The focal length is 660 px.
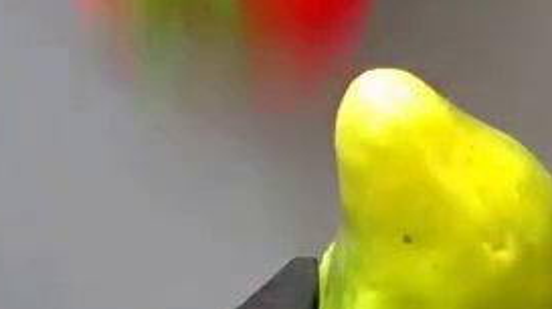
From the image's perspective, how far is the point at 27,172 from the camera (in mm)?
242

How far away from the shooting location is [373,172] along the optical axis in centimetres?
7.8

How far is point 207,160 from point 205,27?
0.264ft

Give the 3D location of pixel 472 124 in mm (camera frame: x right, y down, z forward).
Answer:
(25, -4, 80)

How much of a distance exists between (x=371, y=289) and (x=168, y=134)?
15.6 cm

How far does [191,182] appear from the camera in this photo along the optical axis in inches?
8.92

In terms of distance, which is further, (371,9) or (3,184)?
(3,184)

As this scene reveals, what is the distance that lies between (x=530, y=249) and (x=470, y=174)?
11mm

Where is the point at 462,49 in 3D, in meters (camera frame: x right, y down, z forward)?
(0.055, -0.031, 0.192)

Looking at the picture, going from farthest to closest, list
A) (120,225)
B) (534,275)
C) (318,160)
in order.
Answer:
(120,225), (318,160), (534,275)

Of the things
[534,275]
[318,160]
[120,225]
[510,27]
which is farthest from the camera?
[120,225]

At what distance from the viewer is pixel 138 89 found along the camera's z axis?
0.732ft

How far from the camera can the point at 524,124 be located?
0.631 ft

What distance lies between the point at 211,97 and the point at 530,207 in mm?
153

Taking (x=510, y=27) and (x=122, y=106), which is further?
(x=122, y=106)

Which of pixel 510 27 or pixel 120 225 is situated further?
pixel 120 225

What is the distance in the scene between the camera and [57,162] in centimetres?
23.8

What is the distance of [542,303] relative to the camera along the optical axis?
2.84 inches

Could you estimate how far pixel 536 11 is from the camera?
18.4cm

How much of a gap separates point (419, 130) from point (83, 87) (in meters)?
0.171

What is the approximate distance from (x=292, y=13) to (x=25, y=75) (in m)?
0.119

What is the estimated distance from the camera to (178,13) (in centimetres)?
14.7

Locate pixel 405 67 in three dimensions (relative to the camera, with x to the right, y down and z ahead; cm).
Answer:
(3.9, -2.6, 19.8)
